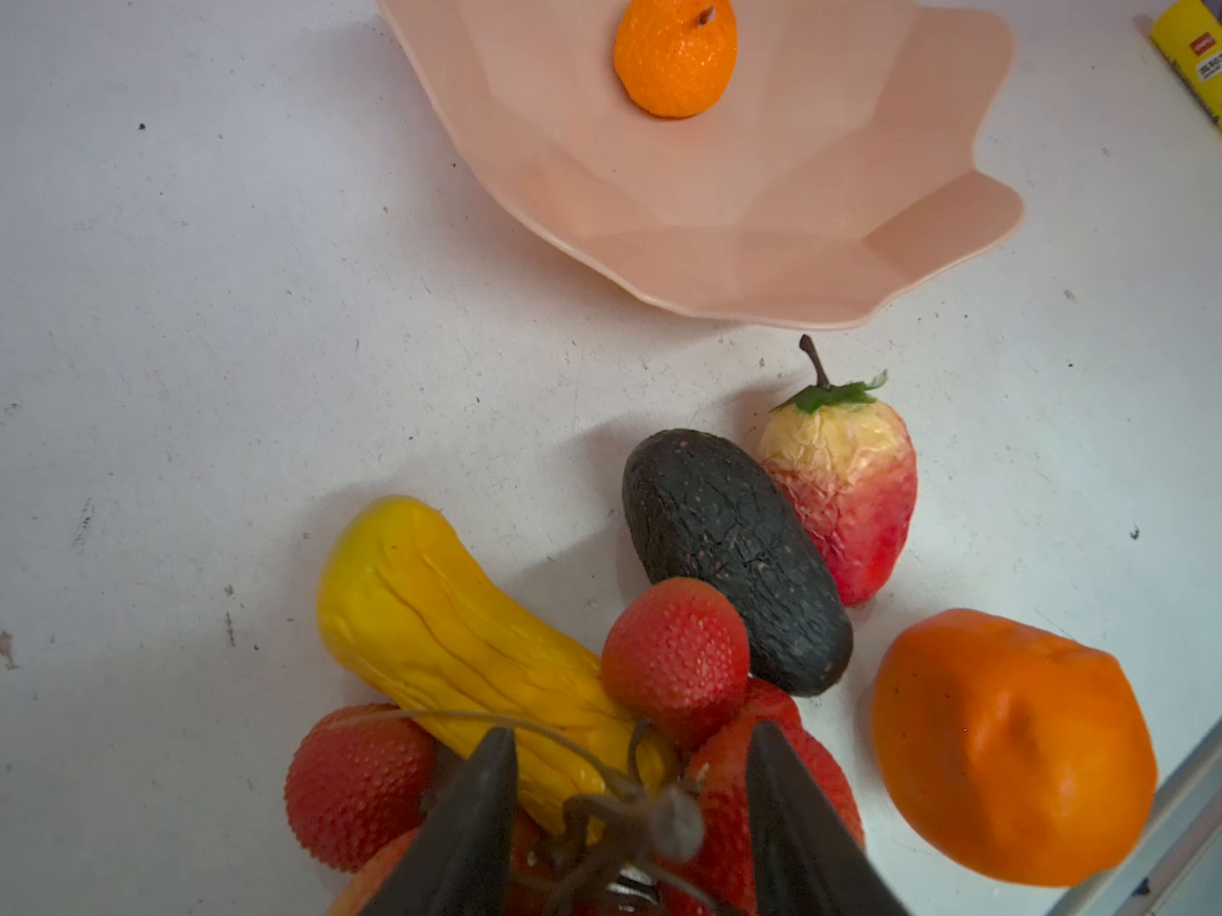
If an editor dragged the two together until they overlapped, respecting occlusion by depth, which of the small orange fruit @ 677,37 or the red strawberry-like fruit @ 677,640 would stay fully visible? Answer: the red strawberry-like fruit
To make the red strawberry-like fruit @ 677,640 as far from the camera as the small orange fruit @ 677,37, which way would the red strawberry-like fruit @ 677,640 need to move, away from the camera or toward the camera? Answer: away from the camera
